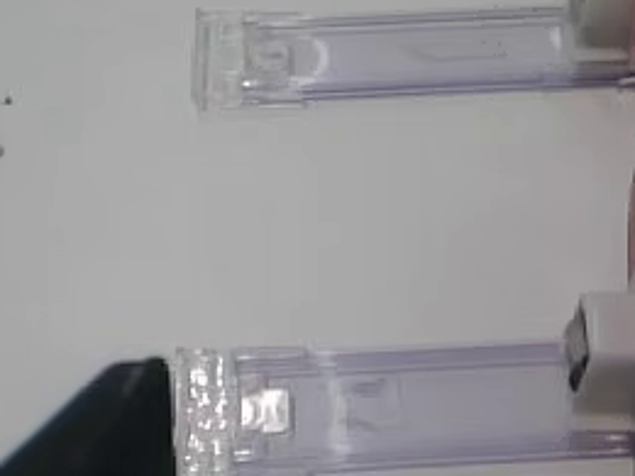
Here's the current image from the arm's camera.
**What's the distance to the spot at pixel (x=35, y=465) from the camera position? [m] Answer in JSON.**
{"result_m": 0.097}

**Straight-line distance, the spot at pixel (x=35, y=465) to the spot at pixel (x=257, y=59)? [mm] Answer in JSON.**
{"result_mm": 318}

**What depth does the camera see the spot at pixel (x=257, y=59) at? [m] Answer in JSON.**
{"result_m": 0.406}

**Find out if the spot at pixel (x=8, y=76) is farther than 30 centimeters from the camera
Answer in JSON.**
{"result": true}

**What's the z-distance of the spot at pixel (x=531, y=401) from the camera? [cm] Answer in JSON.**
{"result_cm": 33.5}

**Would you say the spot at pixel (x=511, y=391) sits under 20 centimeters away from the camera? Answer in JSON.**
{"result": false}

